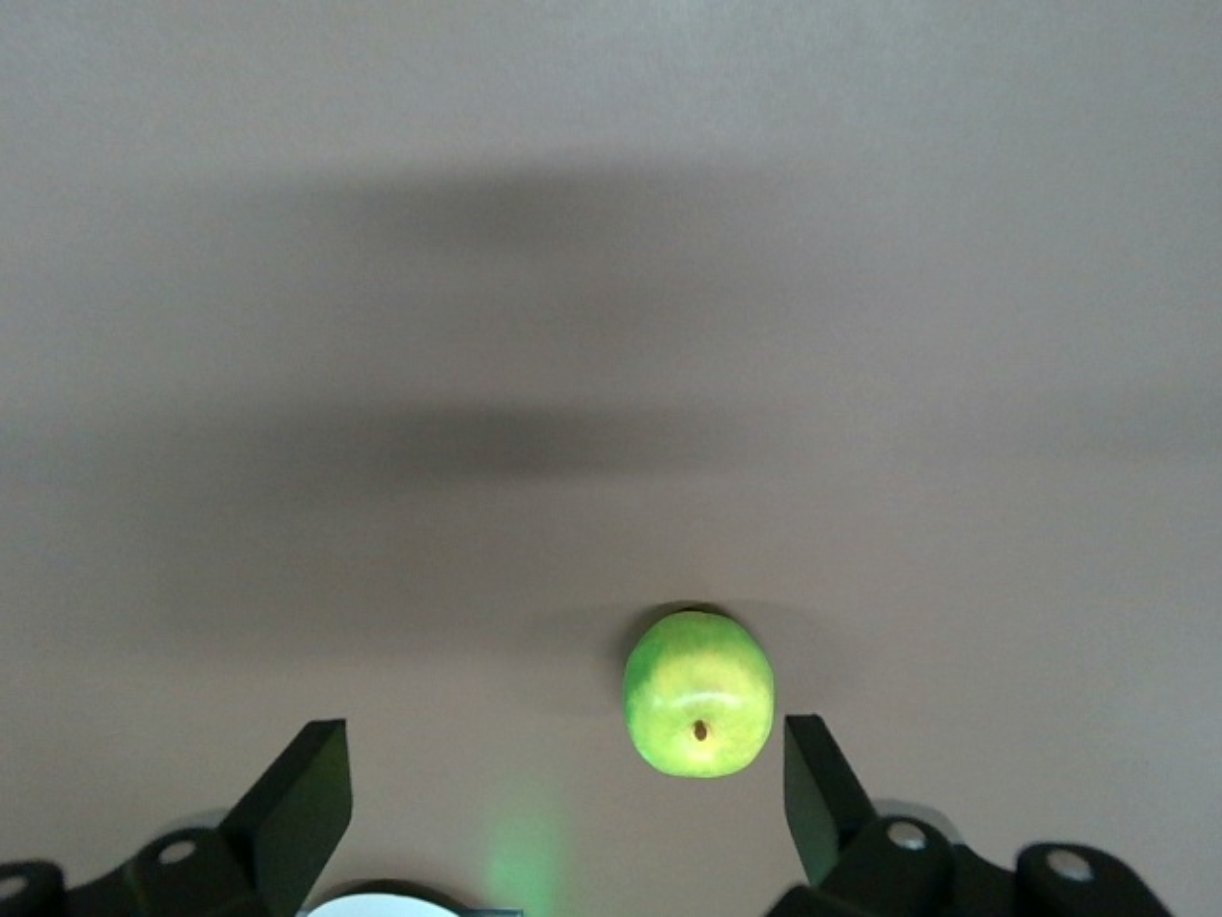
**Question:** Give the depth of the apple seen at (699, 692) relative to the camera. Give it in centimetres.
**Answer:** ~36 cm

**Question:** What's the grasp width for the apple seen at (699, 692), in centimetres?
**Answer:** ~8 cm

